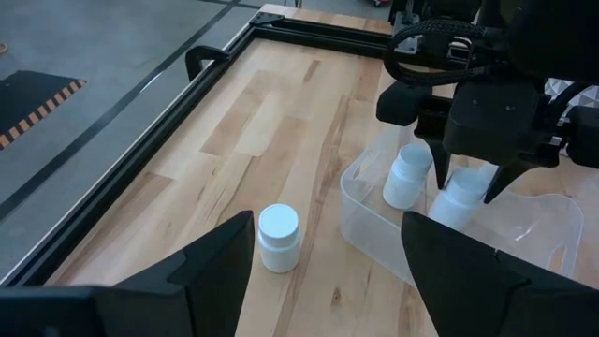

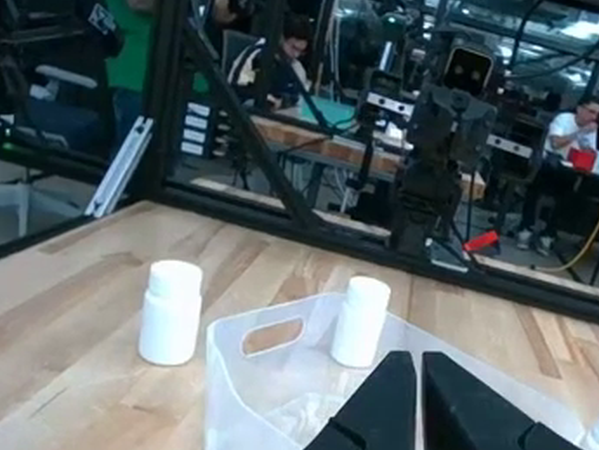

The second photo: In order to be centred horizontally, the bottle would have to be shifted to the right.
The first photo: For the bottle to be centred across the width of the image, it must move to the left.
